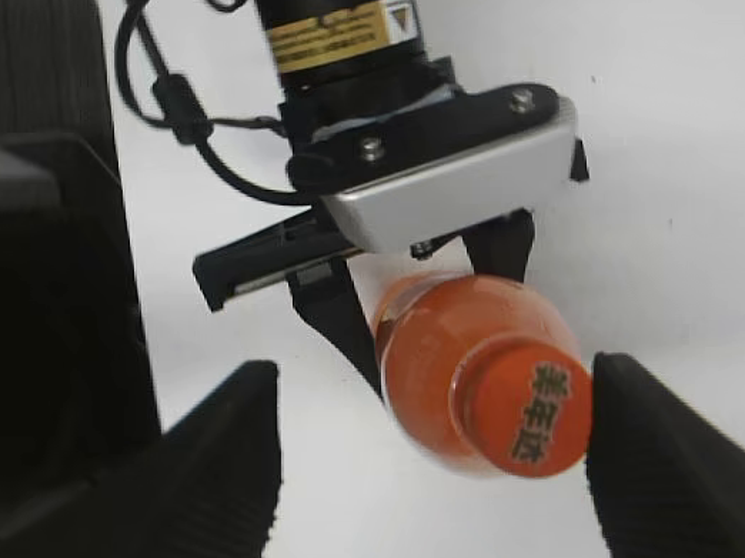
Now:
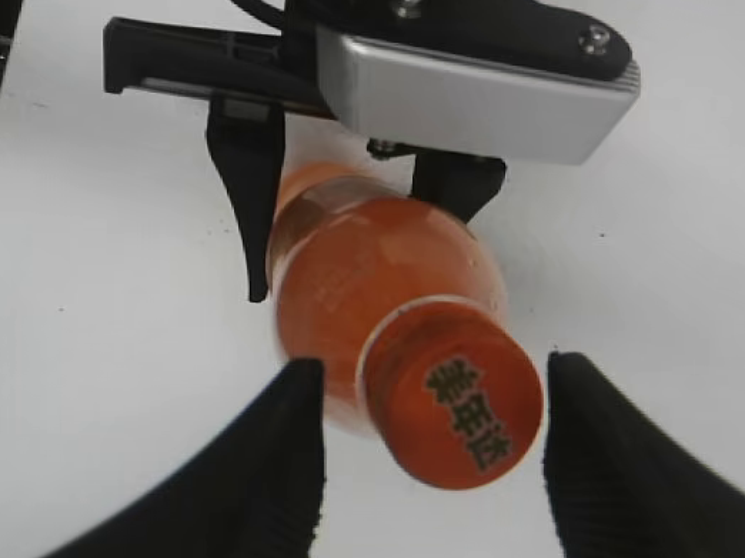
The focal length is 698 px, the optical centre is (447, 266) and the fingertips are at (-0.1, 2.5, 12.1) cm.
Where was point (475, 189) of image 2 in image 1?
[514, 242]
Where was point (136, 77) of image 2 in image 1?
[228, 290]
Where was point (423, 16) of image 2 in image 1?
[387, 151]
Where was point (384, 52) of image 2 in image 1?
[370, 190]
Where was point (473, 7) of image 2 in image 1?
[423, 124]
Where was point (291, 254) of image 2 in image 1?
[384, 361]
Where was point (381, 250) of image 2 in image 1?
[441, 327]
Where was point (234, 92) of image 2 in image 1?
[300, 265]
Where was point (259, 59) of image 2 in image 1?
[306, 232]
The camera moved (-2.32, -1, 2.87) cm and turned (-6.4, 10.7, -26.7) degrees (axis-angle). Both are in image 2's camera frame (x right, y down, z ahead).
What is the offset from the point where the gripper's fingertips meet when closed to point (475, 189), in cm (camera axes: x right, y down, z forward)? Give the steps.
Same point in image 1: (514, 242)
Lens distortion: small
With the camera's turn undone = (514, 242) rotated by (6.4, -10.7, 26.7) degrees = (410, 169)
Parallax in x = 410 - 475 = -65 px
Pixels from centre = 410 - 447 = -37 px
Depth = (focal length × move right - pixels from centre × move ahead) / parallax = (698 × (-2.32) - (-37) × 2.87) / (-65) = (-1619.36 - (-106.19)) / (-65) = -1513.17 / (-65) = 23.3 cm
Right of the camera = (x - centre x) × depth / focal length = (475 - 447) × 23.3 / 698 = 0.9 cm
Down from the camera = (y - centre y) × depth / focal length = (189 - 266) × 23.3 / 698 = -2.6 cm
From the fingertips = (right, down, depth) - fingertips = (0.9, -2.6, 23.3) - (-0.1, 2.5, 12.1) = (1.0, -5.1, 11.2) cm
Is that point where the fingertips would close? no
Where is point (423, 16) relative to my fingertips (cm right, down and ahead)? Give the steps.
Same point in image 1: (387, 151)
Lens distortion: small
With the camera's turn undone = (387, 151) rotated by (6.4, -10.7, 26.7) degrees = (334, 21)
Parallax in x = 334 - 423 = -89 px
Pixels from centre = 334 - 447 = -113 px
Depth = (focal length × move right - pixels from centre × move ahead) / parallax = (698 × (-2.32) - (-113) × 2.87) / (-89) = (-1619.36 - (-324.31)) / (-89) = -1295.05 / (-89) = 14.6 cm
Right of the camera = (x - centre x) × depth / focal length = (423 - 447) × 14.6 / 698 = -0.5 cm
Down from the camera = (y - centre y) × depth / focal length = (16 - 266) × 14.6 / 698 = -5.2 cm
From the fingertips = (right, down, depth) - fingertips = (-0.5, -5.2, 14.6) - (-0.1, 2.5, 12.1) = (-0.4, -7.7, 2.5) cm
Is that point where the fingertips would close? no
